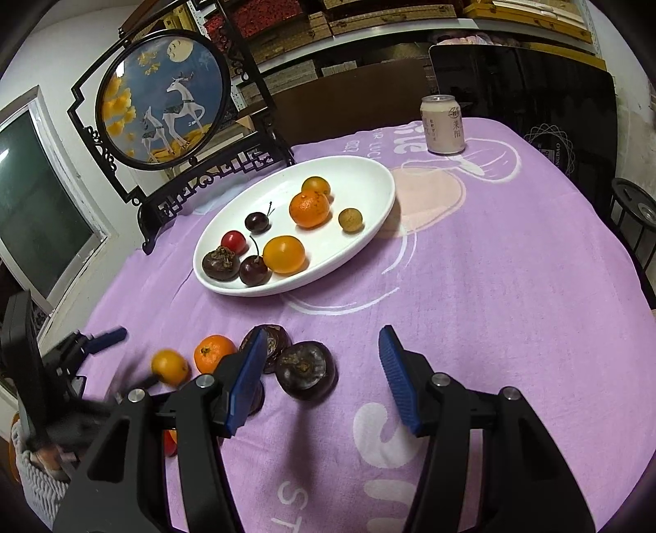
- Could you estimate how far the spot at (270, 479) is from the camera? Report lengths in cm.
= 12
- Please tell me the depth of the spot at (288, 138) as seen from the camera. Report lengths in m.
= 1.10
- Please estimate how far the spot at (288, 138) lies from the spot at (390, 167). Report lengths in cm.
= 93
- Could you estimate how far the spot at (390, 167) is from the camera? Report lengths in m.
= 0.35
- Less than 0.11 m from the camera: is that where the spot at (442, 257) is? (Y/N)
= N.
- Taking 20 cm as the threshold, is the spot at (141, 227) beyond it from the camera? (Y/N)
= Y.
